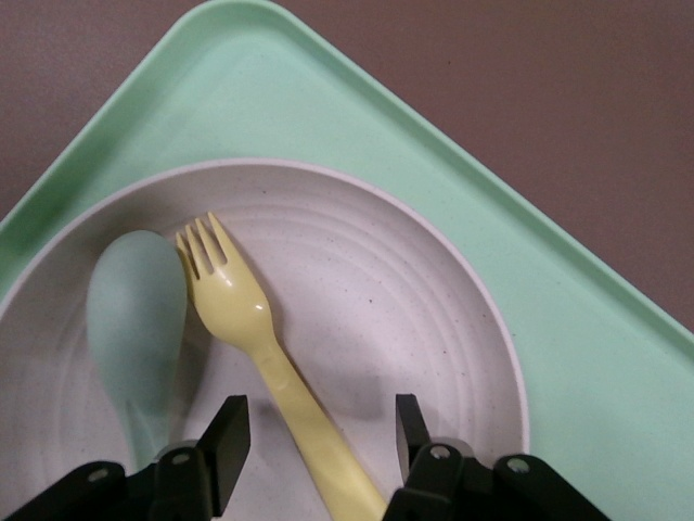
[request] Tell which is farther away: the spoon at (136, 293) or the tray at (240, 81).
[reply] the tray
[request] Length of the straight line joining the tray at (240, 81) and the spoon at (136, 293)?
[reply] 101 millimetres
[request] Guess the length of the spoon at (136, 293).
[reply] 71 millimetres
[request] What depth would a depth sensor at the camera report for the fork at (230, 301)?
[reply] 157 millimetres
